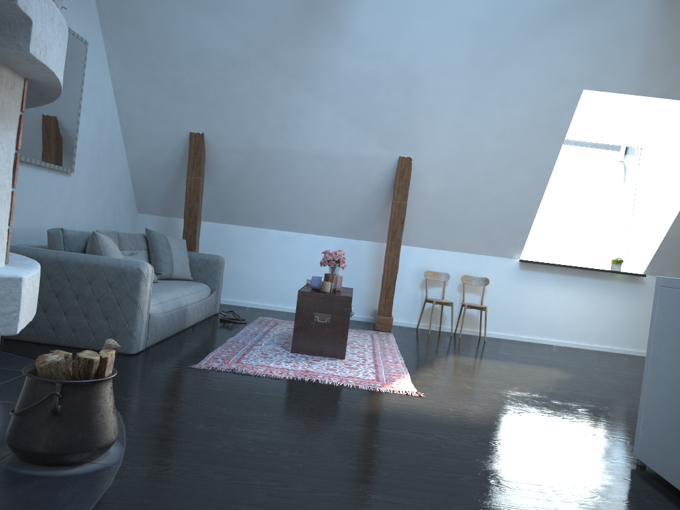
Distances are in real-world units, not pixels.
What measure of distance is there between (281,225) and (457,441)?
4.44 meters

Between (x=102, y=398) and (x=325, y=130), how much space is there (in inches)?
171

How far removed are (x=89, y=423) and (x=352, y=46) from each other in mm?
4308

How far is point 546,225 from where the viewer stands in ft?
73.9

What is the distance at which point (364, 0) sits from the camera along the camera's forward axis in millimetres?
5156

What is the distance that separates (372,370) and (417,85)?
286 centimetres

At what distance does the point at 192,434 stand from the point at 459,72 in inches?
167

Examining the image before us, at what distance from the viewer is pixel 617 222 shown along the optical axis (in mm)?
22238

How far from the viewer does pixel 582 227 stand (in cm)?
2236

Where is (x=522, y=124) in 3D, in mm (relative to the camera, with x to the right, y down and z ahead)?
(1791, -1282, 5786)

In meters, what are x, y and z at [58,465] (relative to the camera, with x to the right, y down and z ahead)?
(-0.99, 0.74, 2.06)

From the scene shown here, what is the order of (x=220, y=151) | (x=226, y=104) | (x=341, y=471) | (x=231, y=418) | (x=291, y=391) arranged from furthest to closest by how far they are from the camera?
(x=220, y=151) > (x=226, y=104) > (x=291, y=391) > (x=231, y=418) > (x=341, y=471)

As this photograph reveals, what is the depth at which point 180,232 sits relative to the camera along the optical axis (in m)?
7.04

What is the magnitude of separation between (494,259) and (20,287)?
573cm

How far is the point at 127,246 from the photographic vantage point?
5.19 m

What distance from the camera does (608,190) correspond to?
22.3 meters

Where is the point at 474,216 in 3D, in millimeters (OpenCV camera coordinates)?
(1503, -427, 6583)

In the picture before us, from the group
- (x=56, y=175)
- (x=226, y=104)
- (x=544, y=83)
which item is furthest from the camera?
(x=226, y=104)

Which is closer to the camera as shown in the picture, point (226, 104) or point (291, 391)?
point (291, 391)

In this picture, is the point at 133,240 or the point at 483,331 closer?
the point at 133,240

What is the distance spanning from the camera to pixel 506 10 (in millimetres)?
5098

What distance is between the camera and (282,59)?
5589mm
